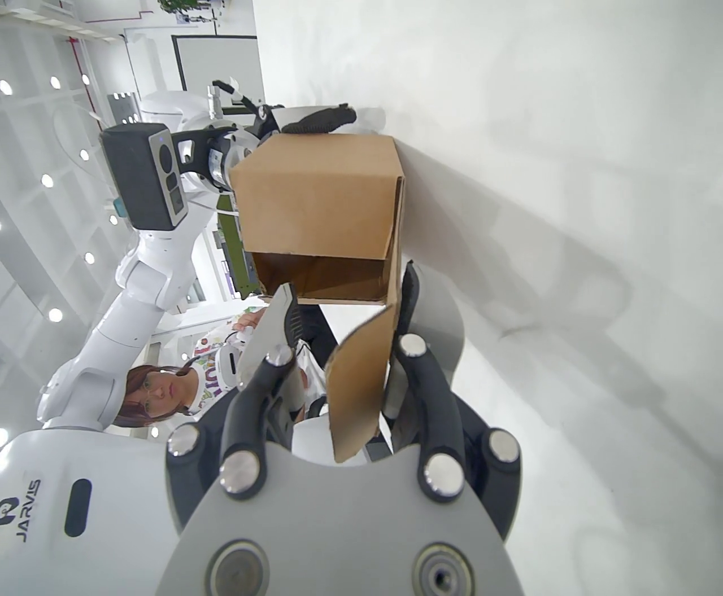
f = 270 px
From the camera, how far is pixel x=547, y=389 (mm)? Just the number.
114
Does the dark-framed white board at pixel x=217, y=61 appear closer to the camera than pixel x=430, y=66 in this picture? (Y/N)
N
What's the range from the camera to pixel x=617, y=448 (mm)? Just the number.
89
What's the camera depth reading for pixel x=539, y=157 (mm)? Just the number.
94
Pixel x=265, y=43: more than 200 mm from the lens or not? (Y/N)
Y
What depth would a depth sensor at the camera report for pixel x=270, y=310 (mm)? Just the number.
111
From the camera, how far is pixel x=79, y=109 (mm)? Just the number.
4914
